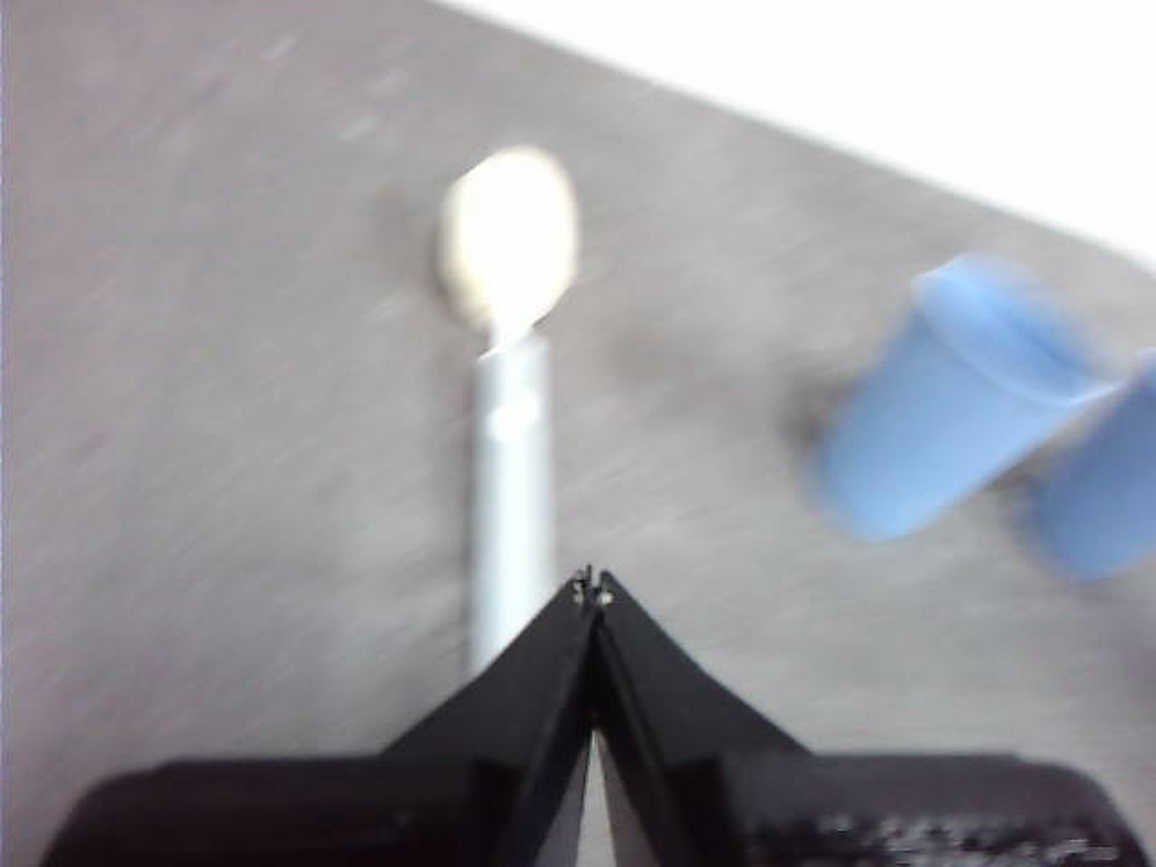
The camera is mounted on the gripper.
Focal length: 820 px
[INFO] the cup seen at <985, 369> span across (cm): 7.1
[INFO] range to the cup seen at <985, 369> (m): 0.313
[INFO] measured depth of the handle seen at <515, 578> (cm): 28.0
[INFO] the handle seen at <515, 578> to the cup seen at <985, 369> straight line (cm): 19.3
